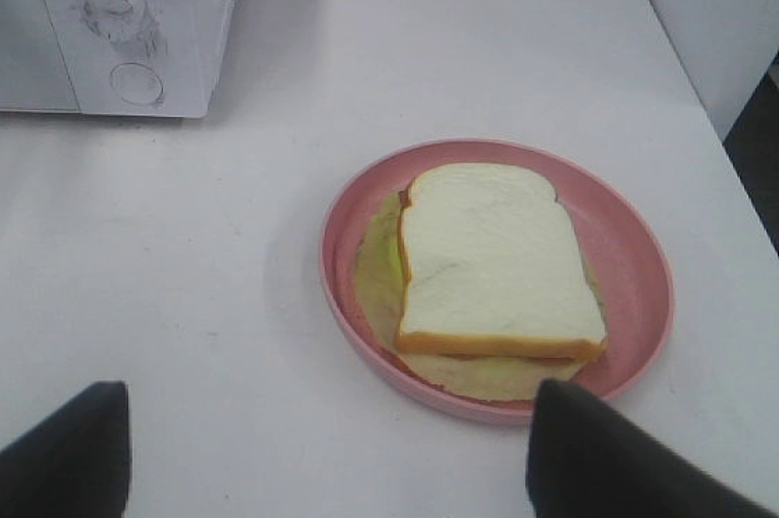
end effector tip to the round button at (135, 82) distance:
42.6 centimeters.
end effector tip to the pink plate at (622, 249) distance:
38.3 centimeters.
end effector tip to the white microwave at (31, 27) distance:
43.3 centimeters.
